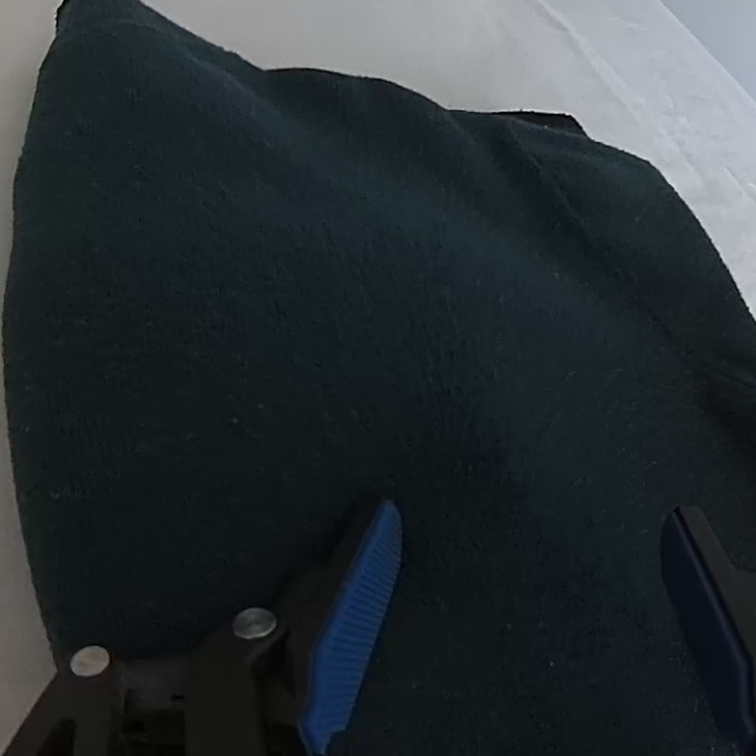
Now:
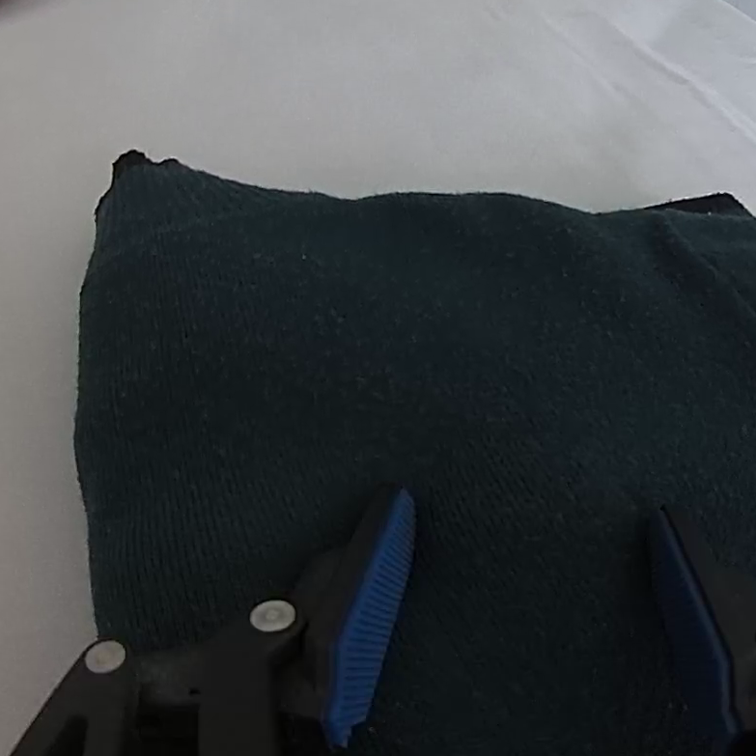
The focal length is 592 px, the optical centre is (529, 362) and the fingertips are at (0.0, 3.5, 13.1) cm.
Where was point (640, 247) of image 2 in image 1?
[483, 141]
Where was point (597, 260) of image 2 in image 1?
[447, 144]
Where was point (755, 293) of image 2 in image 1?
[571, 188]
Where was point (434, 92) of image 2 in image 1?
out of view
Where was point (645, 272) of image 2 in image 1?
[484, 160]
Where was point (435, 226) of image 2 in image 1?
[323, 101]
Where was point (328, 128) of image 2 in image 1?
[236, 15]
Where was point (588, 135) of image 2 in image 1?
[460, 57]
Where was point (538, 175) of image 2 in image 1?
[410, 75]
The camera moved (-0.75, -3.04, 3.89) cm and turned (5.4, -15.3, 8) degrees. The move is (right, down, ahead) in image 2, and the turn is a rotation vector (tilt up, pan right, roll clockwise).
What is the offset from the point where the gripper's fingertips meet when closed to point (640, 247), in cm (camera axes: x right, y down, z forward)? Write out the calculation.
In image 1: (483, 141)
Lens distortion: too large to triangulate
Depth by eye ≈ 17.2 cm
Right of the camera = (x - centre x) · depth / focal length = (640 - 529) · 17.2 / 592 = 3.2 cm
Down from the camera = (y - centre y) · depth / focal length = (247 - 362) · 17.2 / 592 = -3.3 cm
Offset = (right, down, depth) - fingertips = (3.2, -3.3, 17.2) - (0.0, 3.5, 13.1) = (3.2, -6.8, 4.1) cm
Would closing now pinch that exact spot? no
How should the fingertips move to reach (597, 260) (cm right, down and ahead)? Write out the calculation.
In image 1: (447, 144)
Lens distortion: too large to triangulate
Depth by eye ≈ 16.1 cm
Right of the camera = (x - centre x) · depth / focal length = (597 - 529) · 16.1 / 592 = 1.8 cm
Down from the camera = (y - centre y) · depth / focal length = (260 - 362) · 16.1 / 592 = -2.8 cm
Offset = (right, down, depth) - fingertips = (1.8, -2.8, 16.1) - (0.0, 3.5, 13.1) = (1.8, -6.3, 3.0) cm
Would closing now pinch that exact spot? no
